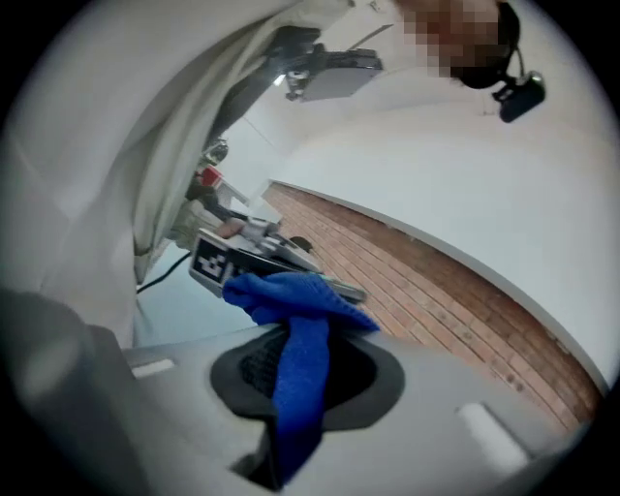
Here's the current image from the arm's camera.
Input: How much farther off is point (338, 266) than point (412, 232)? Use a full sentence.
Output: With point (412, 232) set to zero depth, point (338, 266) sits at 30.2 centimetres.
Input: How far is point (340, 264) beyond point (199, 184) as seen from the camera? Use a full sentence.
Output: The camera's distance to point (340, 264) is greater than its distance to point (199, 184) by 77.2 centimetres.
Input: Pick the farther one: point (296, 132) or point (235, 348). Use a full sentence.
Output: Out of point (296, 132) and point (235, 348), the one further from the camera is point (296, 132).
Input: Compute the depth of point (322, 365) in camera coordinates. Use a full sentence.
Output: From the lens, point (322, 365) is about 7.5 centimetres away.
